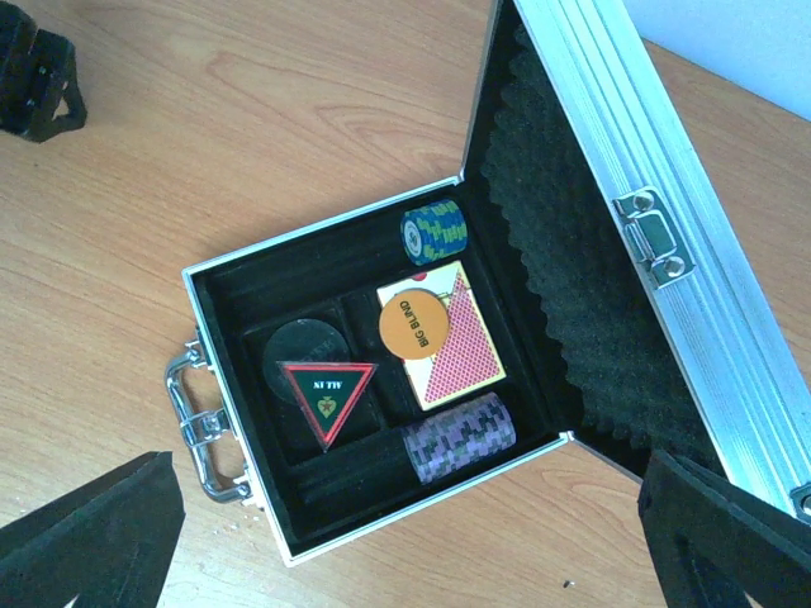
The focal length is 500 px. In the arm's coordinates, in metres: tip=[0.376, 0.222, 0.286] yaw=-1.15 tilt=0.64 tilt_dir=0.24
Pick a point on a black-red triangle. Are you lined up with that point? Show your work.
Black-red triangle: pixel (327, 389)
Going straight down, the gripper lands at: (363, 414)
Gap right in the picture ~ -0.026 m
Gap up in the picture ~ 0.017 m
Picture right, in the arm's axes = (cos(yaw), sin(yaw)) = (cos(-1.15), sin(-1.15)) = (0.408, -0.913)
Picture up, in the arm's axes = (-sin(yaw), cos(yaw)) = (0.913, 0.408)
Move = gap right * picture right + gap up * picture up = -0.026 * (0.408, -0.913) + 0.017 * (0.913, 0.408) = (0.005, 0.031) m
New position = tip + move = (0.376, 0.222) + (0.005, 0.031) = (0.381, 0.253) m
Distance to move = sqrt(0.005**2 + 0.031**2) = 0.031 m
Lined up (within 0.02 m)? 0.031 >= 0.02, so no
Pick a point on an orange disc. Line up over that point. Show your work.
Orange disc: pixel (415, 323)
Going straight down, the gripper lands at: (363, 414)
Gap right in the picture ~ 0.034 m
Gap up in the picture ~ 0.063 m
Picture right, in the arm's axes = (cos(yaw), sin(yaw)) = (cos(-1.15), sin(-1.15)) = (0.408, -0.913)
Picture up, in the arm's axes = (-sin(yaw), cos(yaw)) = (0.913, 0.408)
Move = gap right * picture right + gap up * picture up = 0.034 * (0.408, -0.913) + 0.063 * (0.913, 0.408) = (0.071, -0.005) m
New position = tip + move = (0.376, 0.222) + (0.071, -0.005) = (0.447, 0.217) m
Distance to move = sqrt(0.071**2 + (-0.005)**2) = 0.071 m
Already lined up (within 0.02 m)? 0.071 >= 0.02, so no
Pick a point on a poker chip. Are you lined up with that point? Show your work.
Poker chip: pixel (432, 228)
Going straight down, the gripper lands at: (363, 414)
Gap right in the picture ~ 0.043 m
Gap up in the picture ~ 0.128 m
Picture right, in the arm's axes = (cos(yaw), sin(yaw)) = (cos(-1.15), sin(-1.15)) = (0.408, -0.913)
Picture up, in the arm's axes = (-sin(yaw), cos(yaw)) = (0.913, 0.408)
Move = gap right * picture right + gap up * picture up = 0.043 * (0.408, -0.913) + 0.128 * (0.913, 0.408) = (0.134, 0.013) m
New position = tip + move = (0.376, 0.222) + (0.134, 0.013) = (0.510, 0.235) m
Distance to move = sqrt(0.134**2 + 0.013**2) = 0.135 m
Lined up (within 0.02 m)? 0.135 >= 0.02, so no
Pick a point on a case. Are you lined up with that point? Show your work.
Case: pixel (638, 338)
Going straight down, the gripper lands at: (363, 414)
Gap right in the picture ~ 0.110 m
Gap up in the picture ~ 0.040 m
Picture right, in the arm's axes = (cos(yaw), sin(yaw)) = (cos(-1.15), sin(-1.15)) = (0.408, -0.913)
Picture up, in the arm's axes = (-sin(yaw), cos(yaw)) = (0.913, 0.408)
Move = gap right * picture right + gap up * picture up = 0.110 * (0.408, -0.913) + 0.040 * (0.913, 0.408) = (0.081, -0.084) m
New position = tip + move = (0.376, 0.222) + (0.081, -0.084) = (0.457, 0.138) m
Distance to move = sqrt(0.081**2 + (-0.084)**2) = 0.117 m
Lined up (within 0.02 m)? 0.117 >= 0.02, so no
